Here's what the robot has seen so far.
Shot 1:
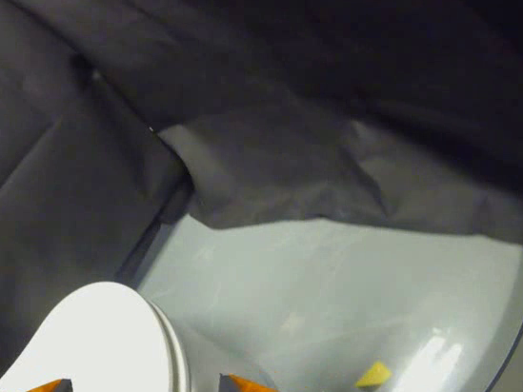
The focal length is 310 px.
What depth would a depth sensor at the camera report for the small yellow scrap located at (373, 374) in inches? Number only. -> 19.8
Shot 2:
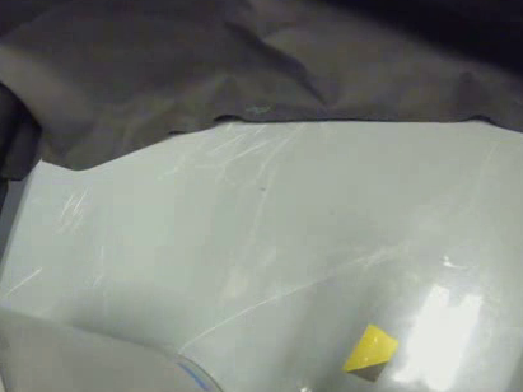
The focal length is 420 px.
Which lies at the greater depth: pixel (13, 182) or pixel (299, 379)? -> pixel (13, 182)
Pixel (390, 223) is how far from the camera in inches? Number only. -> 22.4
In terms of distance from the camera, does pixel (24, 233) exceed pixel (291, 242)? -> Yes.
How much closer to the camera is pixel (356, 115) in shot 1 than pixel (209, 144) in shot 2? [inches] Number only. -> 4.5
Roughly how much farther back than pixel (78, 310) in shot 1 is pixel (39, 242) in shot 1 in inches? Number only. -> 10.7
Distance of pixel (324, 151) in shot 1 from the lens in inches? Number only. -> 29.6
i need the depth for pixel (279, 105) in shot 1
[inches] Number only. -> 26.7
